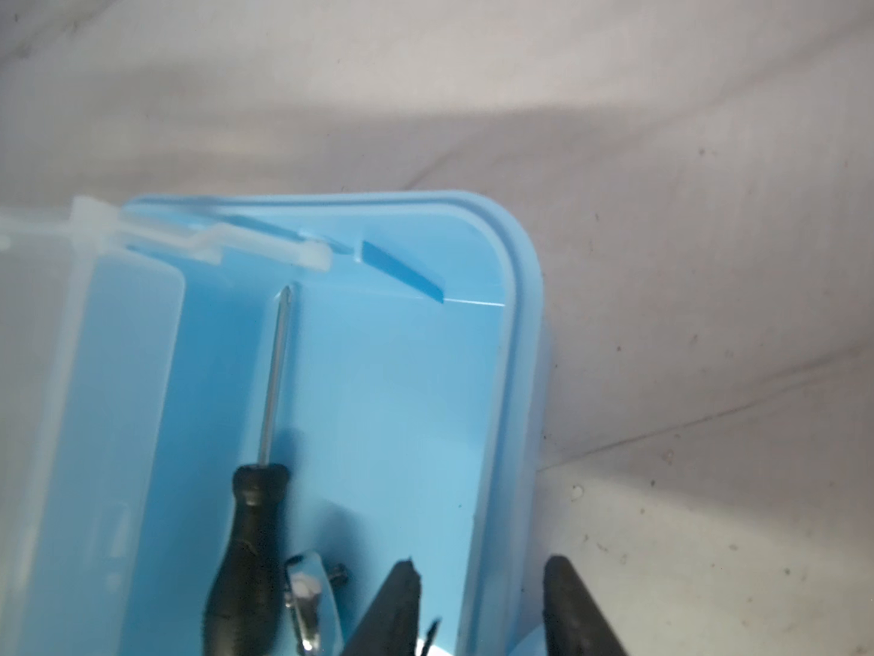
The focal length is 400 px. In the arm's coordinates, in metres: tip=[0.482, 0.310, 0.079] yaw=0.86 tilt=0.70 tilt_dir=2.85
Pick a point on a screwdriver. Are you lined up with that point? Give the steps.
Screwdriver: at (243, 605)
Going straight down, the gripper lands at: (479, 582)
Gap right in the image ≈ -0.115 m
Gap up in the image ≈ -0.034 m
Image right, in the arm's axes = (cos(yaw), sin(yaw)) = (cos(0.86), sin(0.86)) = (0.652, 0.758)
Image up, in the arm's axes = (-sin(yaw), cos(yaw)) = (-0.758, 0.652)
Move = gap right · image right + gap up · image up = -0.115 · (0.652, 0.758) + (-0.034) · (-0.758, 0.652) = (-0.049, -0.109) m
Target = tip + move = (0.482, 0.310) + (-0.049, -0.109) = (0.433, 0.201) m
Length of the move = √((-0.049)² + (-0.109)²) = 0.120 m
Lined up (within 0.02 m)? 0.120 ≥ 0.02, so no
